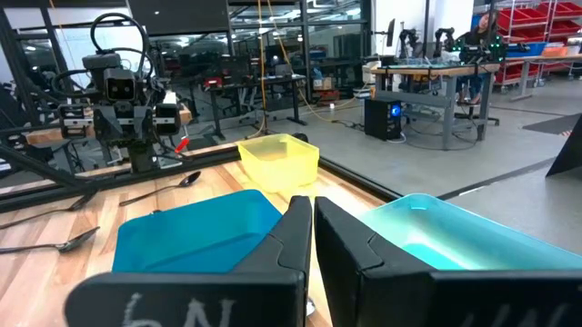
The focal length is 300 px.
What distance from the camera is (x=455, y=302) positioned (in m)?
0.04

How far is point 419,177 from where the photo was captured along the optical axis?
2588mm

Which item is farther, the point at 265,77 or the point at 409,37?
the point at 265,77

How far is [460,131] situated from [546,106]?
193.1 cm

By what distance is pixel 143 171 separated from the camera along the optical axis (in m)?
0.69

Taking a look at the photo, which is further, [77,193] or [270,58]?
[270,58]

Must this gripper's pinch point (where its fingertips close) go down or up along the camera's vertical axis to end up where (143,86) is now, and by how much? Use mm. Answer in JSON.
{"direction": "up", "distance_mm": 158}

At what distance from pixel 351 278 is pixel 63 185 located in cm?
75.1

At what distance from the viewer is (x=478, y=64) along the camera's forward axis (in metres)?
2.95

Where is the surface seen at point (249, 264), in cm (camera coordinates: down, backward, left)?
(2.1, -6.0, 0.8)

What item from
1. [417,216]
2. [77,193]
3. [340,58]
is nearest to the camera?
[417,216]

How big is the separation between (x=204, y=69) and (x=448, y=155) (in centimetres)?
323.6

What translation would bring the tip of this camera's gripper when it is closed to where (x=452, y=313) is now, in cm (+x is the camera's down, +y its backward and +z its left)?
(0.1, 7.2, -1.0)

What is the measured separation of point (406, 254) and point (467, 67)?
3.46 m

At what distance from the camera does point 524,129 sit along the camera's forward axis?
3.54 m

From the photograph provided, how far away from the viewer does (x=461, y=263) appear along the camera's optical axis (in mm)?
335

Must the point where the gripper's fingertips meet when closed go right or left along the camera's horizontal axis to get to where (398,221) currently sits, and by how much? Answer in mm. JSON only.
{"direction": "right", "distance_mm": 125}

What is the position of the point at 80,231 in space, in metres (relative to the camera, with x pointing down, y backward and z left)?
(0.115, -0.492, 0.350)

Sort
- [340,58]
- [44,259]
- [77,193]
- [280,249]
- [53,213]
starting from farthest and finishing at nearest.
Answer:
[340,58] → [77,193] → [53,213] → [44,259] → [280,249]

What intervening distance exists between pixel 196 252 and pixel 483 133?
12.310 feet

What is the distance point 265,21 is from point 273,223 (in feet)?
15.49

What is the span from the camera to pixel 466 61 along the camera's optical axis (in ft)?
9.99

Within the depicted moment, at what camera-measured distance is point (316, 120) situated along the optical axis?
4.99 meters

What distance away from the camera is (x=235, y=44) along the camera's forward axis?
442.3 cm

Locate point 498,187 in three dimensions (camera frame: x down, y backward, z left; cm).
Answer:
(19.2, -228.4, -163.4)

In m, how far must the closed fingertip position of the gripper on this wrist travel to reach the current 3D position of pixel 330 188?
0.46

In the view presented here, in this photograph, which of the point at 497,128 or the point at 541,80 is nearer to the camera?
the point at 497,128
